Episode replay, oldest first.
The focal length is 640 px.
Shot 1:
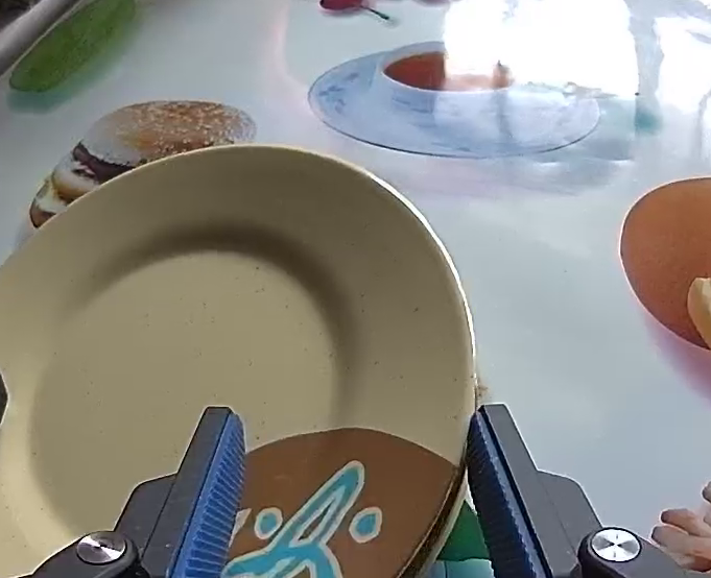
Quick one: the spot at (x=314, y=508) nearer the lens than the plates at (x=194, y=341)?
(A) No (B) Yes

B

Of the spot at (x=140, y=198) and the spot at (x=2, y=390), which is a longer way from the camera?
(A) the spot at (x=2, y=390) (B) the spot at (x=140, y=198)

B

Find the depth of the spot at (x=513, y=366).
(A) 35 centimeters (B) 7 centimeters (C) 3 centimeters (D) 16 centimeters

D

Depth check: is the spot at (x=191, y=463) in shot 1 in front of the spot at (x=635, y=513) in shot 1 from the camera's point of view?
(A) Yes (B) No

A

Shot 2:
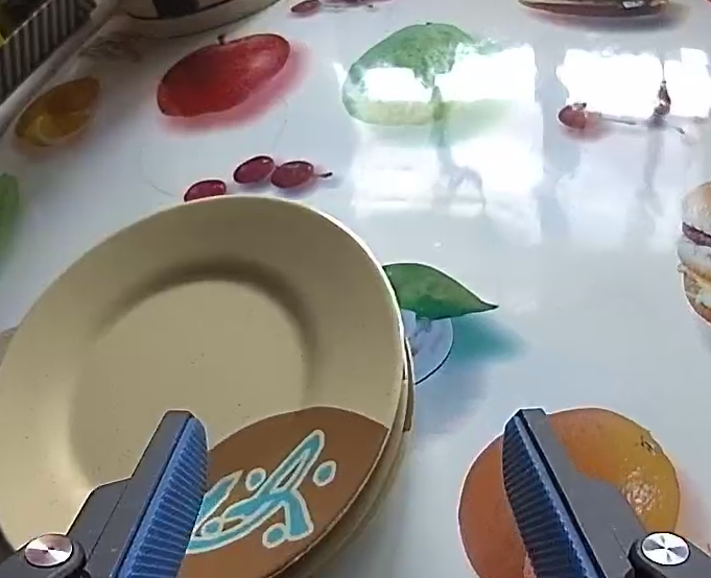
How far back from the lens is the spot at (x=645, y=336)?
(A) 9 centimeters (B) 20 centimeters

B

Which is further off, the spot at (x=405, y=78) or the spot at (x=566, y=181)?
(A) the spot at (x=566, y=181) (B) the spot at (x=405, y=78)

B

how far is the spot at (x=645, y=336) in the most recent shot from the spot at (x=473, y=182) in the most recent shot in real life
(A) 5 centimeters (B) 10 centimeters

B

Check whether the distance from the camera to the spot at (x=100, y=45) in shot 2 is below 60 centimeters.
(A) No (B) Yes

B

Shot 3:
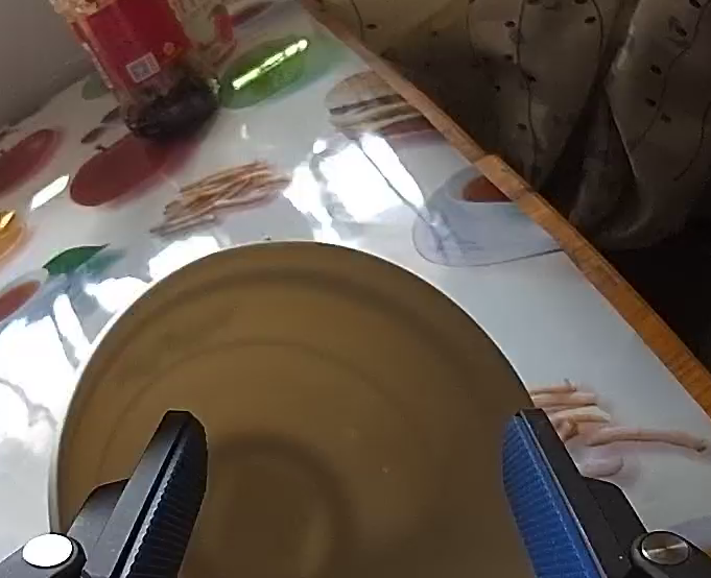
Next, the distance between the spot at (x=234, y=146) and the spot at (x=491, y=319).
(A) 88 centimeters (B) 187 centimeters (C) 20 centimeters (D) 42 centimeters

C

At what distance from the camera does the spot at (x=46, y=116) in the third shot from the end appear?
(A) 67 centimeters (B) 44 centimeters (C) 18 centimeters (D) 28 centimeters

D

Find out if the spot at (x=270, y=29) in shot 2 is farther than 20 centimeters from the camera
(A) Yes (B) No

A

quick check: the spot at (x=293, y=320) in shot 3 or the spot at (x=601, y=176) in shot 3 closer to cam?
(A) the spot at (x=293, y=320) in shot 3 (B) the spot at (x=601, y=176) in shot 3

A

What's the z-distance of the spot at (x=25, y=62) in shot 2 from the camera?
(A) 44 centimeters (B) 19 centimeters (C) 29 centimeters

A

